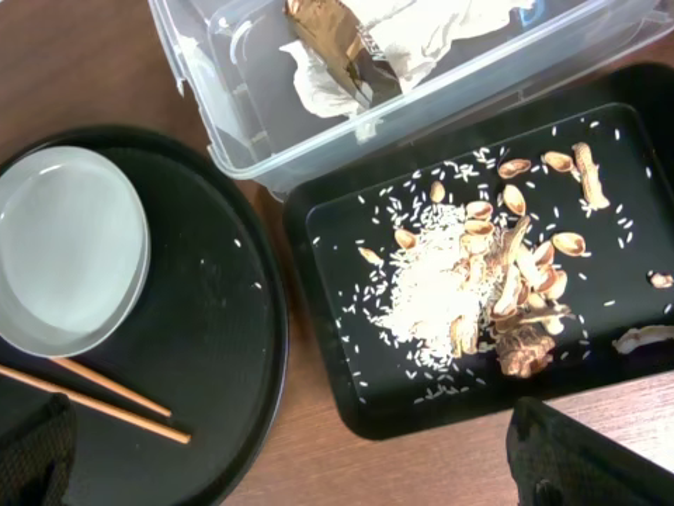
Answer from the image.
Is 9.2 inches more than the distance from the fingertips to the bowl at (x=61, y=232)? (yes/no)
no

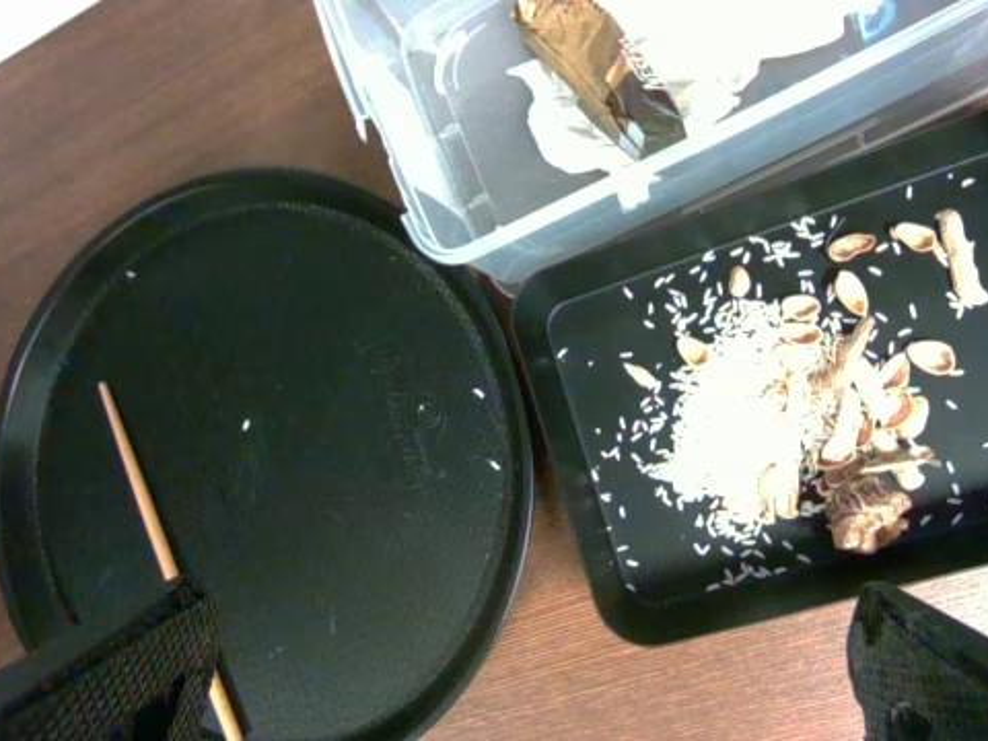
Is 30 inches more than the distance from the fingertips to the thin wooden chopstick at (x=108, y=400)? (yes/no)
yes

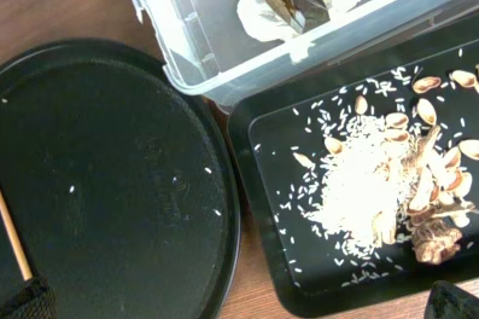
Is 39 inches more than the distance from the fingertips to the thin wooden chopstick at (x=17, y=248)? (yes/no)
yes

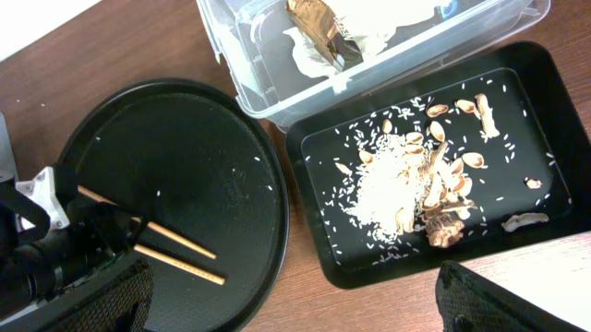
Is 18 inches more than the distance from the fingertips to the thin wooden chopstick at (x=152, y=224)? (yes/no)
yes

